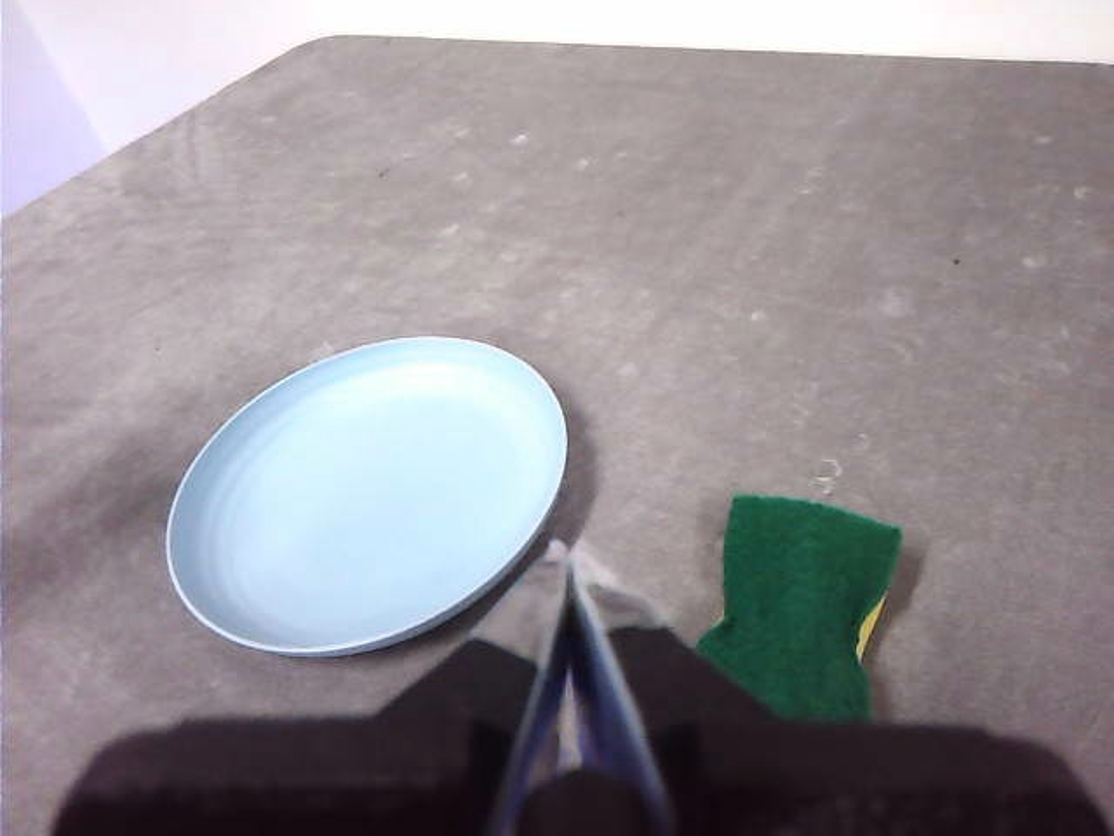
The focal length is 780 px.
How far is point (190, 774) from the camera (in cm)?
5.3
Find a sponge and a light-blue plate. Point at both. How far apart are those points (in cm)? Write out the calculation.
Sponge: pixel (806, 565), depth ≈ 30.3 cm
Light-blue plate: pixel (376, 488), depth ≈ 41.2 cm
Gap across the image ≈ 19.3 cm
Depth gap = 41.2 − 30.3 = 10.9 cm
Total distance = √(gap across the image² + depth gap²) = √(19.3² + 10.9²) = 22.2 cm
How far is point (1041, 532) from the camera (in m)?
0.34
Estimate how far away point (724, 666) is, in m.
0.28
